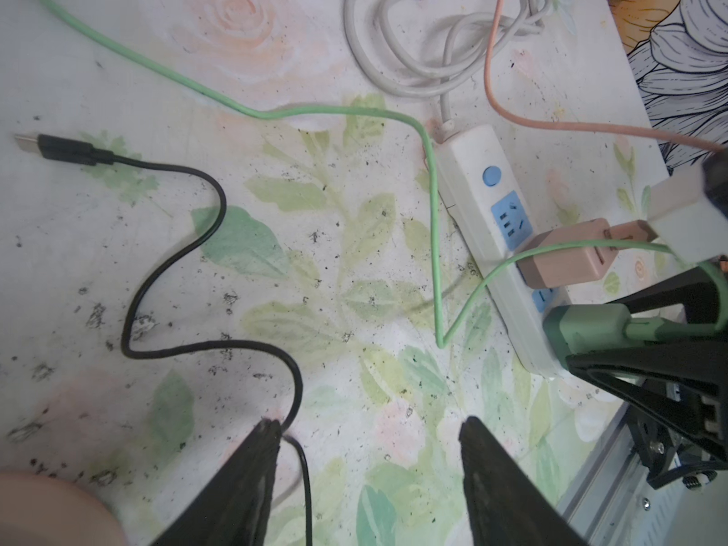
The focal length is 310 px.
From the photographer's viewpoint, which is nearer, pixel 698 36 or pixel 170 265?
pixel 170 265

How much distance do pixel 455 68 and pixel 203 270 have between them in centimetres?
24.6

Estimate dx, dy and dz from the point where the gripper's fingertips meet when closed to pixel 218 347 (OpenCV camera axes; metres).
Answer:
(-0.071, -0.014, 0.055)

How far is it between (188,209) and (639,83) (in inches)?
27.96

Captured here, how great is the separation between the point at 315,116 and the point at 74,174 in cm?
12.3

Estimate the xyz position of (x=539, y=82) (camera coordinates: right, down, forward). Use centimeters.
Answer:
(18.9, -19.2, 31.9)

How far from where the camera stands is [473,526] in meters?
0.090

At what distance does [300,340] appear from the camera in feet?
0.557

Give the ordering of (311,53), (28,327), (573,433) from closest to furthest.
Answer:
(28,327), (311,53), (573,433)

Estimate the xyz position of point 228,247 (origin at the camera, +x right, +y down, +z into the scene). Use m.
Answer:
(-0.070, -0.013, 0.159)

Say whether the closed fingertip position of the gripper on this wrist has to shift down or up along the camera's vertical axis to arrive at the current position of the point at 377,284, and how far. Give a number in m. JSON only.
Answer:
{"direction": "up", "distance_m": 0.041}

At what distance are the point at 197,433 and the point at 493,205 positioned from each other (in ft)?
0.706

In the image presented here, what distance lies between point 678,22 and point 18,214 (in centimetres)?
77.0

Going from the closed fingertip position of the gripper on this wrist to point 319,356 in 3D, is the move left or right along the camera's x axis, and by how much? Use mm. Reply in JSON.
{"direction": "left", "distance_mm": 26}

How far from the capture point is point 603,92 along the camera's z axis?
38.9 cm

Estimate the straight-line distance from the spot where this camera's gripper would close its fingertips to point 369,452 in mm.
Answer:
97

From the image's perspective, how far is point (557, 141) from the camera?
320 mm

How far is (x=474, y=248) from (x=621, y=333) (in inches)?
4.01

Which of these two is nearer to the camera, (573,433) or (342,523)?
(342,523)

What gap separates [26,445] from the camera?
0.119m

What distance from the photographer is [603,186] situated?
35.3 centimetres

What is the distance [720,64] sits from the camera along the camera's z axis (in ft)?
1.399

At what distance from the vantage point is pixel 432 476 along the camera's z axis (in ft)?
0.644

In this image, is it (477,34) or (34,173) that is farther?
(477,34)

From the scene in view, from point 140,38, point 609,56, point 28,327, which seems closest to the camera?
point 28,327

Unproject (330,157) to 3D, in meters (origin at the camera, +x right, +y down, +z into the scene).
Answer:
(-0.021, -0.068, 0.192)

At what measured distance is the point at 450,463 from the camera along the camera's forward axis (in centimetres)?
20.3
